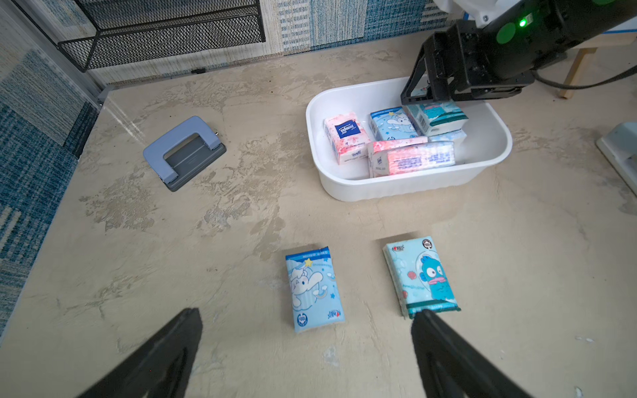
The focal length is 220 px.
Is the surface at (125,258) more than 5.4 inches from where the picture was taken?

yes

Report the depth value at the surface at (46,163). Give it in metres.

0.395 metres

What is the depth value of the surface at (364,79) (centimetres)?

43.9 centimetres

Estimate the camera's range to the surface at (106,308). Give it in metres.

0.263 metres

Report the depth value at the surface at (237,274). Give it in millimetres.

272 millimetres

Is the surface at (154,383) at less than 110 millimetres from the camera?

yes

